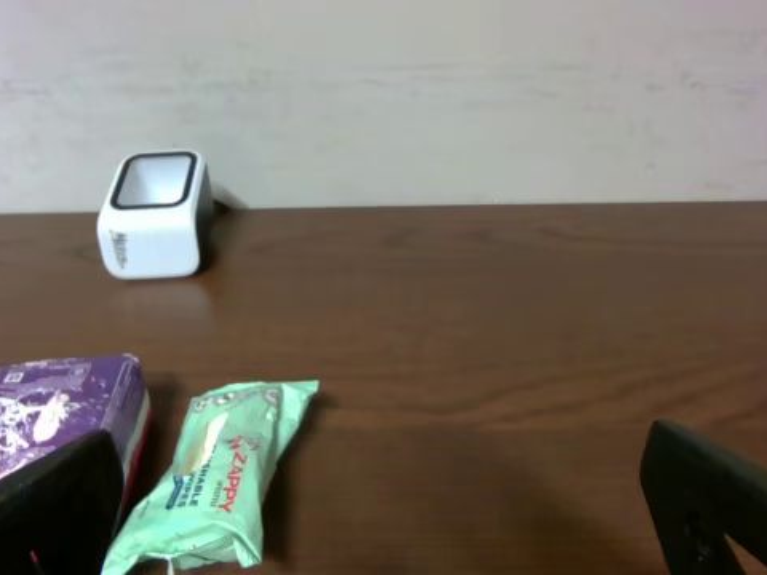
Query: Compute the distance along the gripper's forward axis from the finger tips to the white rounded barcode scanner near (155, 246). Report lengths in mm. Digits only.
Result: 357
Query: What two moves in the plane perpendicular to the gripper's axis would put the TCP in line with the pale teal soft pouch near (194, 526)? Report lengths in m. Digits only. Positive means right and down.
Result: -0.078, 0.117
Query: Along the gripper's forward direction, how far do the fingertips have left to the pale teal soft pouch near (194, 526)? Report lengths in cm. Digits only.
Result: 8.7
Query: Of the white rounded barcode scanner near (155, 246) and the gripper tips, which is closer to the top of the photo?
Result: the white rounded barcode scanner near (155, 246)
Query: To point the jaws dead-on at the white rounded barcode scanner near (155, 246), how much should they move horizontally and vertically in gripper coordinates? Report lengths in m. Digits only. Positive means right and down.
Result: -0.194, 0.087
